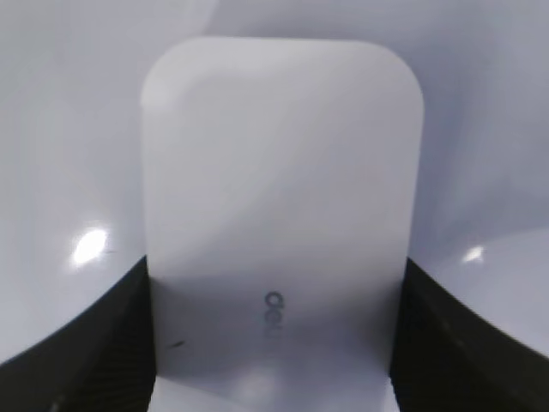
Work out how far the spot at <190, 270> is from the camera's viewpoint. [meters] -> Its depth is about 0.097 m.
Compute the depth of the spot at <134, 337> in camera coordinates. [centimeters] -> I'd say 8.9 cm.
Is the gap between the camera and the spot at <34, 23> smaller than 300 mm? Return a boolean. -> true
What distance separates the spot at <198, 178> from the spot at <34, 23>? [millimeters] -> About 76 mm apart.
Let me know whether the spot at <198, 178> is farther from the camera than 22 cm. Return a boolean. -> false
